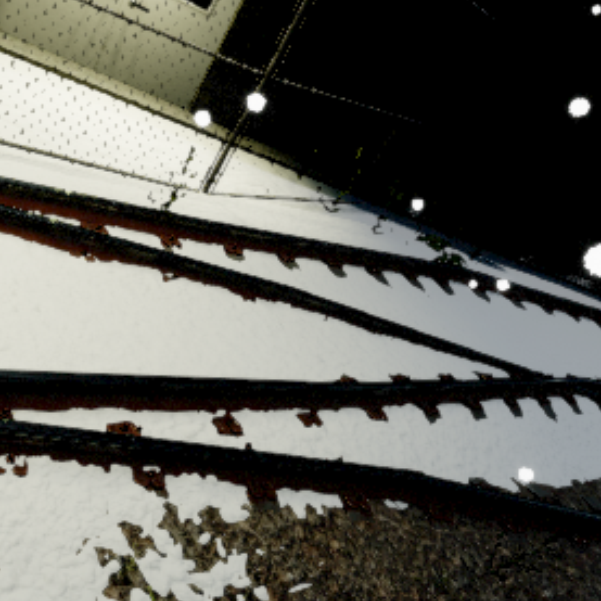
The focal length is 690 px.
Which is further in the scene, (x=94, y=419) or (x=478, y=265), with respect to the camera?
(x=478, y=265)

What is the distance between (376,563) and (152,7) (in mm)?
7950

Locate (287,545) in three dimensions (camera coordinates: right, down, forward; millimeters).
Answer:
(-86, 1346, 3767)

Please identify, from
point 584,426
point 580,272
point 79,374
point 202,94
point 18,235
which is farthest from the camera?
point 580,272

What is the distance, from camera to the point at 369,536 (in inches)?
166

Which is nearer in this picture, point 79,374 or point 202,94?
point 79,374

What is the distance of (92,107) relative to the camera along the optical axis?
8.45m

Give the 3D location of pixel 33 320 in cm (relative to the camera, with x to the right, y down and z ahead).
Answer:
(-163, 12, 404)

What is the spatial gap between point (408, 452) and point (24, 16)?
290 inches

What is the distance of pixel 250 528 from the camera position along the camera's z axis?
12.1 ft

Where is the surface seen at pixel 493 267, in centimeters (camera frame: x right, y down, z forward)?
(300, -49, 1178)

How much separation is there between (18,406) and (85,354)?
0.75 meters

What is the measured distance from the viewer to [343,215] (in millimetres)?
10452

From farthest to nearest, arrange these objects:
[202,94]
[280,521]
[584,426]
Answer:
1. [202,94]
2. [584,426]
3. [280,521]

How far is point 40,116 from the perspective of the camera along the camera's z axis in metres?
7.31

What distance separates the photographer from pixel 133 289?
4.99m

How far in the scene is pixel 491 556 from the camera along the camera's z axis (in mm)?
4512

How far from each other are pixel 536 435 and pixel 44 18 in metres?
7.69

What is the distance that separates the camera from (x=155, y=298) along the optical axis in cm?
504

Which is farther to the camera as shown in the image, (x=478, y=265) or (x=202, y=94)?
(x=478, y=265)

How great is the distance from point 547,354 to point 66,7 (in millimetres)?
7527

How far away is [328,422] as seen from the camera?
192 inches

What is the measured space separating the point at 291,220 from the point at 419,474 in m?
4.20
